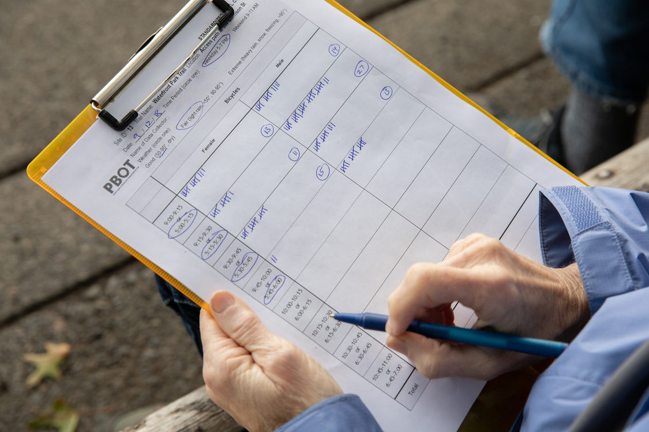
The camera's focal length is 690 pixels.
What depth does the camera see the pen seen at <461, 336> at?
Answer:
39 centimeters.
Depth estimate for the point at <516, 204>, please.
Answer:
46 centimeters.
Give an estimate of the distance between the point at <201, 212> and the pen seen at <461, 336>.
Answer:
17 centimeters.
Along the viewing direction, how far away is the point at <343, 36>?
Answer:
45 centimeters.
